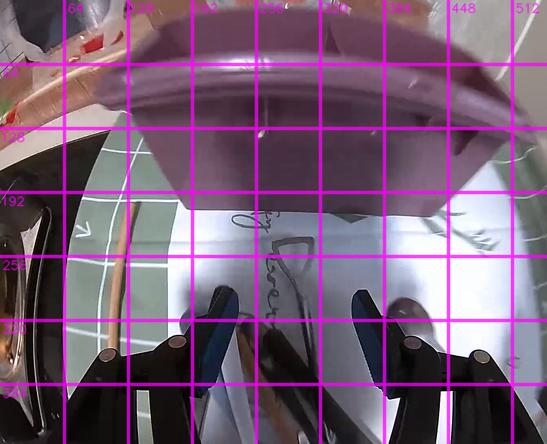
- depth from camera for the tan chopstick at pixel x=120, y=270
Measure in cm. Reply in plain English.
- Looking through the camera, the tan chopstick at pixel x=120, y=270 is about 13.8 centimeters away.
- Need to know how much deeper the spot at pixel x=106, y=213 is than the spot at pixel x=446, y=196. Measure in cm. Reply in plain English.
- How much farther the spot at pixel x=106, y=213 is than the spot at pixel x=446, y=196 from the camera: 2.0 centimeters.
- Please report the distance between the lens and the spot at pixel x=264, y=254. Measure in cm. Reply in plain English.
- The distance from the camera to the spot at pixel x=264, y=254 is 14.6 centimeters.
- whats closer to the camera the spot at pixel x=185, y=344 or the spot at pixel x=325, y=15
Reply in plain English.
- Weighing the spot at pixel x=185, y=344 against the spot at pixel x=325, y=15 for camera distance, the nearer is the spot at pixel x=185, y=344.
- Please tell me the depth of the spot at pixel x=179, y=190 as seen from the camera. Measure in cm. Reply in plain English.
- The distance from the camera to the spot at pixel x=179, y=190 comes out to 14.0 centimeters.
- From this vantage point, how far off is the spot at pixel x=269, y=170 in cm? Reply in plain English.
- The depth of the spot at pixel x=269, y=170 is 12.2 centimeters.
